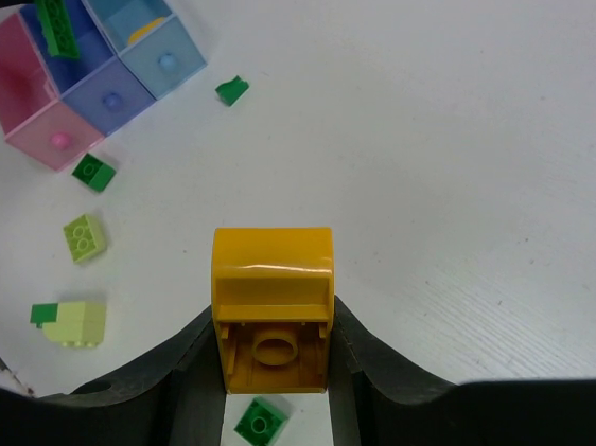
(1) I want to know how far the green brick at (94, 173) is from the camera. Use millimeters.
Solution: approximately 461 millimeters
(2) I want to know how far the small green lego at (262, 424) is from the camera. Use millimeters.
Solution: approximately 349 millimeters
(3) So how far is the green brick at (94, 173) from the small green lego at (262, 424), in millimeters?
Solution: approximately 322 millimeters
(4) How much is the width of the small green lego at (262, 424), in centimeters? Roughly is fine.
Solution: approximately 3 centimeters
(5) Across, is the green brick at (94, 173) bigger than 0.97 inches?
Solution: yes
